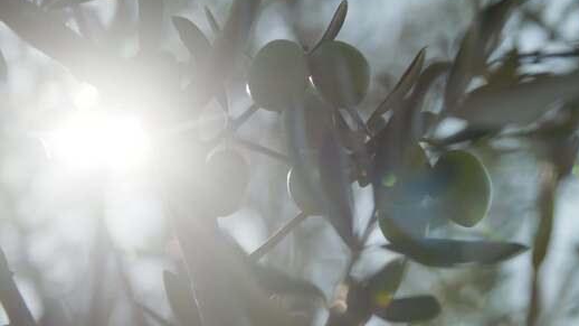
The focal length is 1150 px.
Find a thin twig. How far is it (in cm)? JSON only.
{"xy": [277, 236], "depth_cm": 30.1}
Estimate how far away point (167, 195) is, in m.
0.303
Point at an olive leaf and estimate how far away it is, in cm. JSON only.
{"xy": [531, 98], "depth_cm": 28.5}
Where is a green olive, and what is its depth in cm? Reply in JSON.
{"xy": [462, 187], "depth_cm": 31.8}
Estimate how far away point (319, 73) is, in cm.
31.9
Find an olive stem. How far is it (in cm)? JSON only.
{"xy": [263, 150], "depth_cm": 31.6}
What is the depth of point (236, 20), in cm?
29.8
